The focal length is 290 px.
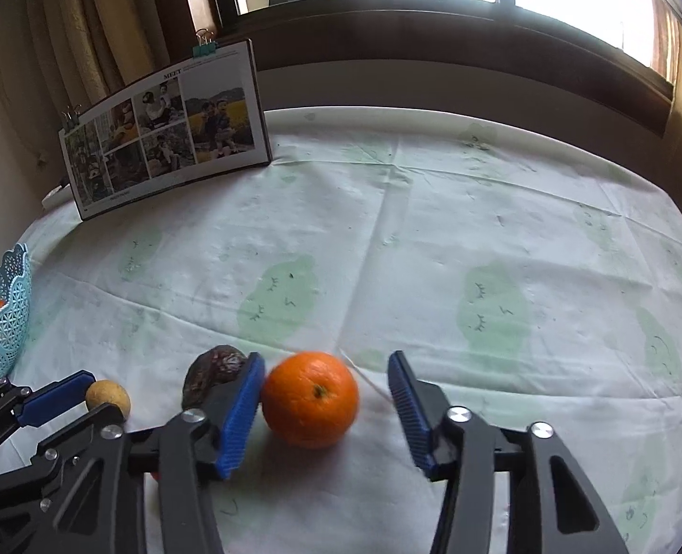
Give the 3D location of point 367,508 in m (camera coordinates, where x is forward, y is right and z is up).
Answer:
(0.091, 0.012, -0.094)

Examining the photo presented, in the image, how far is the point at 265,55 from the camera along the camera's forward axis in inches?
20.30

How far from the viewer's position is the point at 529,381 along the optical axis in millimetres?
118

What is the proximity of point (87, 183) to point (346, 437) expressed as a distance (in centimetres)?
41.5

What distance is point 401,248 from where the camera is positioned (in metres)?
0.184

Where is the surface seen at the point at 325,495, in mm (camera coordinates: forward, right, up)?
(97, -5, -90)

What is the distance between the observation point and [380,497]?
94mm

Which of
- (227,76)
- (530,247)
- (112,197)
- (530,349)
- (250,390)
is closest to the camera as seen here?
(250,390)

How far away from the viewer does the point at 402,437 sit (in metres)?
0.111

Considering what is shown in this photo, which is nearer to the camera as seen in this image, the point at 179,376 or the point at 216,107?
the point at 179,376

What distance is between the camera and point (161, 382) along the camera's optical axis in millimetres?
136

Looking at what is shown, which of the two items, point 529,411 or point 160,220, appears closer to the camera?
point 529,411

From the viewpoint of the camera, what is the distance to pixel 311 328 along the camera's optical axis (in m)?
0.153

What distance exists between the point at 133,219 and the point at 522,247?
36.5 centimetres

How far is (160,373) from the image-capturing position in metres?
0.139

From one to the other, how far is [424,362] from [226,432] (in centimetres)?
9.8

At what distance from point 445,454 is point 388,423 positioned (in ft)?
0.184

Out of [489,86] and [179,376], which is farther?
[489,86]

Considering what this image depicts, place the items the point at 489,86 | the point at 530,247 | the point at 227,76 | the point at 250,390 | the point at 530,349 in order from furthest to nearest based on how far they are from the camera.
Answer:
the point at 489,86 > the point at 227,76 > the point at 530,247 > the point at 530,349 > the point at 250,390

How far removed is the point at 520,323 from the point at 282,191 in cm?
20.7

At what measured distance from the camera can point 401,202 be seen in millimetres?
215

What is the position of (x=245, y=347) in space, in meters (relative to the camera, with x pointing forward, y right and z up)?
(0.149, -0.051, -0.038)

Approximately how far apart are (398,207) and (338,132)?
157 millimetres
